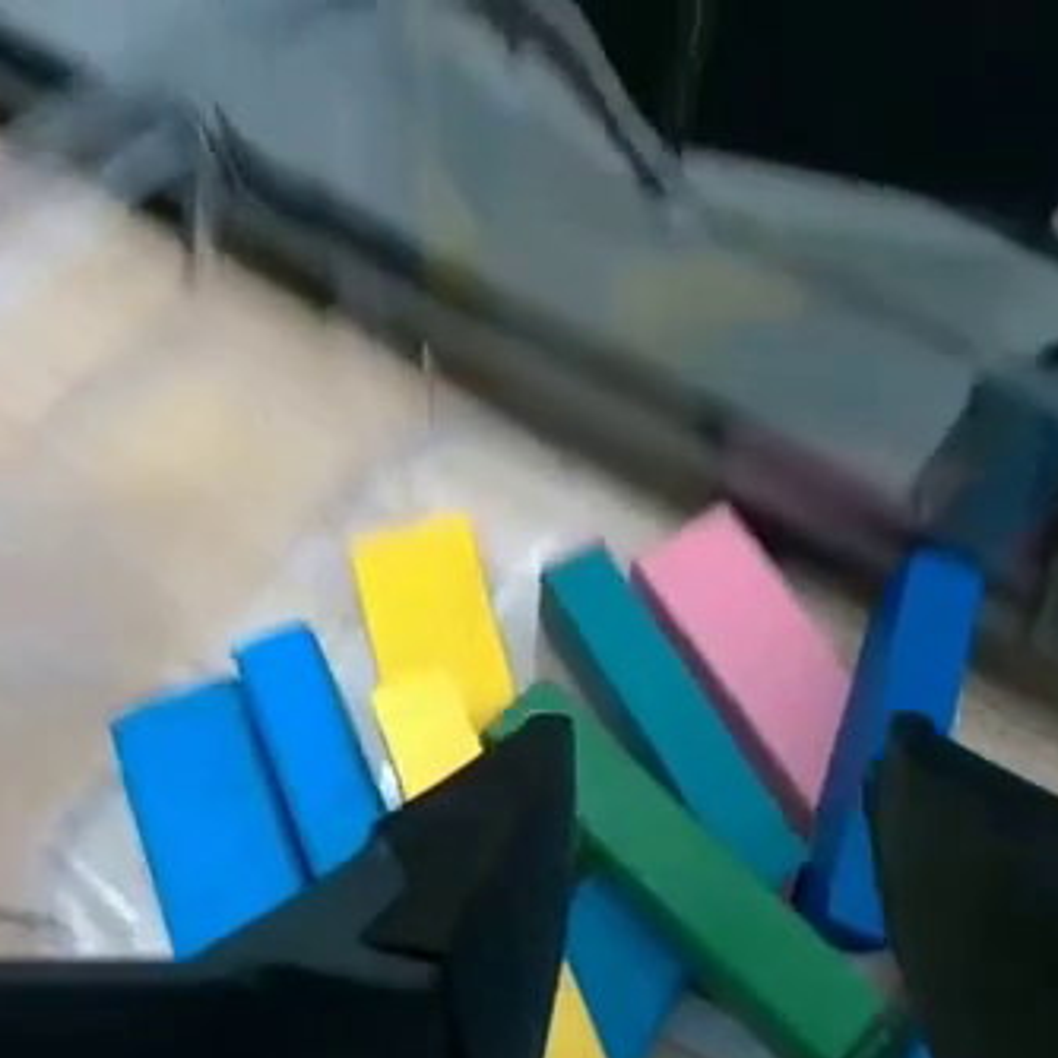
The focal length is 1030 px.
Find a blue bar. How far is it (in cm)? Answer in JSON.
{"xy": [191, 761], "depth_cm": 18.4}
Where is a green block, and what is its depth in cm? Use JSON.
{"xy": [768, 967], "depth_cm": 17.1}
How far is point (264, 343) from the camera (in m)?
0.242
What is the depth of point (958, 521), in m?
0.222
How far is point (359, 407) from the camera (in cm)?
23.8
